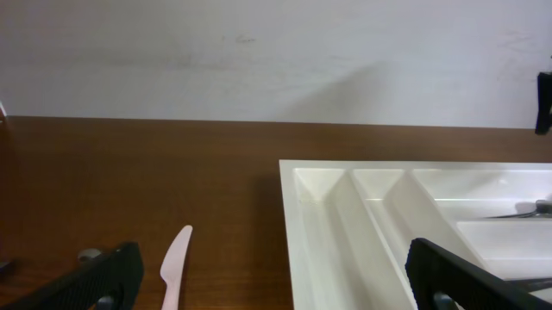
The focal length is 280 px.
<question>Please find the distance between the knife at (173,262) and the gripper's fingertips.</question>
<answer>0.229 m</answer>
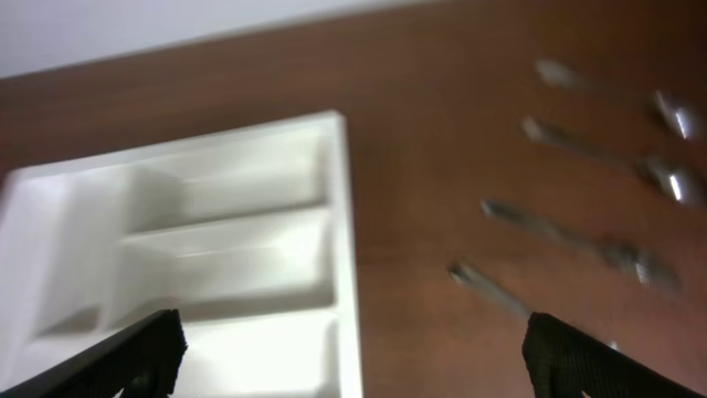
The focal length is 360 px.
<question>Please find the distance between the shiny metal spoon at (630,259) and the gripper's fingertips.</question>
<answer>0.354 m</answer>
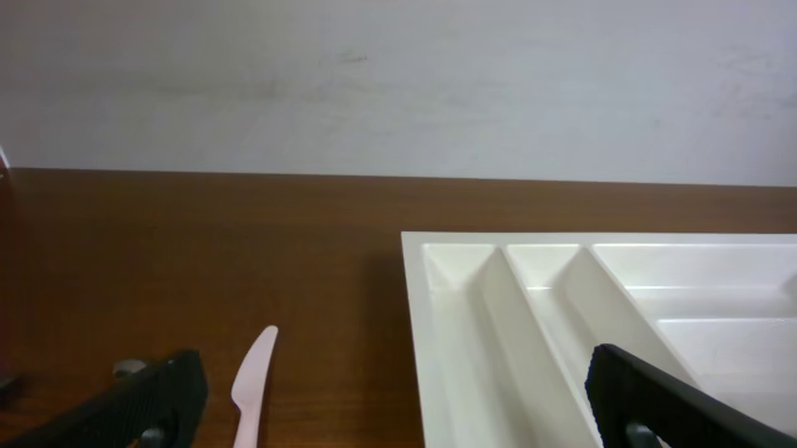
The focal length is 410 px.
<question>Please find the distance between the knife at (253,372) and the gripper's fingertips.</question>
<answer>0.233 m</answer>
